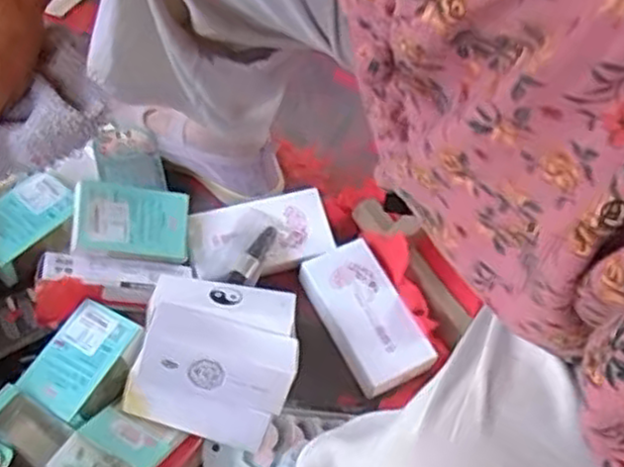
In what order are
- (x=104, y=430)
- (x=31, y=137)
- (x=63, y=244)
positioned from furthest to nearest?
(x=63, y=244)
(x=104, y=430)
(x=31, y=137)

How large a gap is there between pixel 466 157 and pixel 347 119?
662mm

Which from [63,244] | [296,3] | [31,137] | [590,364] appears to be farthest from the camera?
[63,244]

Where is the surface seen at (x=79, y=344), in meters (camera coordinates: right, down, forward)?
(-0.212, 0.102, 0.652)

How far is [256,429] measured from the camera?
63.5 centimetres

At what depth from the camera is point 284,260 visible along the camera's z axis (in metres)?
0.755

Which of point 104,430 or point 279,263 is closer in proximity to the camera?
point 104,430

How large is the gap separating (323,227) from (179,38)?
31.0 centimetres

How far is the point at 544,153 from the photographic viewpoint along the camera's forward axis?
0.212 metres

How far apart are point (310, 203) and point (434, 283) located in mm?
155

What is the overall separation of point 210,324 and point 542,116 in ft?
1.551

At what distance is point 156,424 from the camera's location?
0.650m

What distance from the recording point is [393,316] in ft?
2.396

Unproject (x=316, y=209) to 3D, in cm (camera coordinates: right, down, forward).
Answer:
(0.5, -2.6, 78.6)

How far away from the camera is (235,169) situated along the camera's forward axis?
78.8 centimetres

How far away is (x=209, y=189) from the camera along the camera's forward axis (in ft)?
2.623

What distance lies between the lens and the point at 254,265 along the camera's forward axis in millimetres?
733

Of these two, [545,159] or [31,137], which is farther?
[31,137]

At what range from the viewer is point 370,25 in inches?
12.37

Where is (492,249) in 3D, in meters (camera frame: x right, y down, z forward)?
(0.065, 0.006, 0.268)

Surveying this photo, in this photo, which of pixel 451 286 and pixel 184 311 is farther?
pixel 451 286

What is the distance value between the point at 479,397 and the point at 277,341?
1.250ft

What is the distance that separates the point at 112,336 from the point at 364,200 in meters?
0.317
